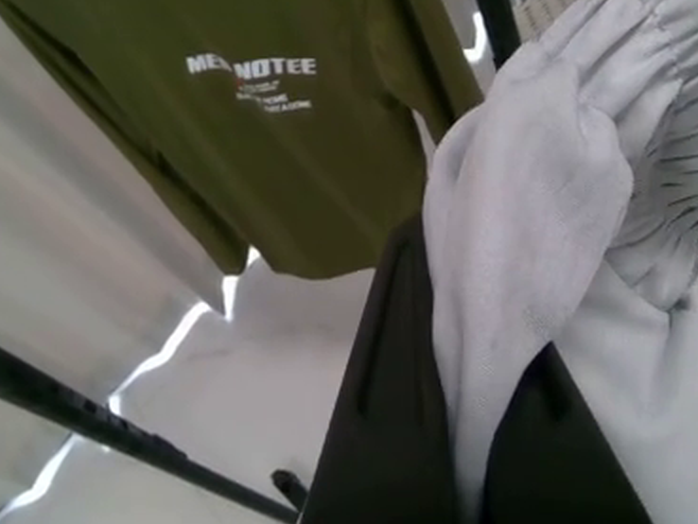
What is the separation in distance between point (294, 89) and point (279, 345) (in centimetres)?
90.8

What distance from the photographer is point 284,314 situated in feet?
4.921

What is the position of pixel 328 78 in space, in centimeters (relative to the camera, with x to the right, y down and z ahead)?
(-1.9, -18.0, 60.1)

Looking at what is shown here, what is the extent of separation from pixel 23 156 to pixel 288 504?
832mm

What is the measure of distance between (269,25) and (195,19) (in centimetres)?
7.2

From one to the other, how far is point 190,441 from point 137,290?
37.3 centimetres

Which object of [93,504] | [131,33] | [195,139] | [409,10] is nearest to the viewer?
[409,10]

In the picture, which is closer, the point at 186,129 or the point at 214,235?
the point at 186,129

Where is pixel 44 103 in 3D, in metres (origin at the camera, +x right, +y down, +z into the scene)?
(-0.560, -0.295, 1.156)

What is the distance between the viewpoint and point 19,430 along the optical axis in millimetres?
1437

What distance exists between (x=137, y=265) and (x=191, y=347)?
0.856 ft

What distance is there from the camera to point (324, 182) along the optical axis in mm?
736

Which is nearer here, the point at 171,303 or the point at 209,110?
the point at 209,110

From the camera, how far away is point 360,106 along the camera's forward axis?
24.24 inches

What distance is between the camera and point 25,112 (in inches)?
45.02

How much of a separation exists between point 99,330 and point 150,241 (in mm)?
247

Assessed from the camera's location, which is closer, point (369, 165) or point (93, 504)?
point (369, 165)

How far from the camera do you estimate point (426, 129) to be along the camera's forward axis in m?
0.631

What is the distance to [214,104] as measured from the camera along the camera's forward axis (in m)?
0.665

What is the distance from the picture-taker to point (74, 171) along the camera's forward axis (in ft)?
4.092

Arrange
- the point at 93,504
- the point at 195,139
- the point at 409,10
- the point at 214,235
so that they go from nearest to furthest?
the point at 409,10
the point at 195,139
the point at 214,235
the point at 93,504

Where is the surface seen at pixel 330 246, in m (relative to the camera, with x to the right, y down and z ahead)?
(-0.023, -0.021, 0.837)

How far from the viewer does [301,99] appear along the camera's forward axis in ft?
2.081
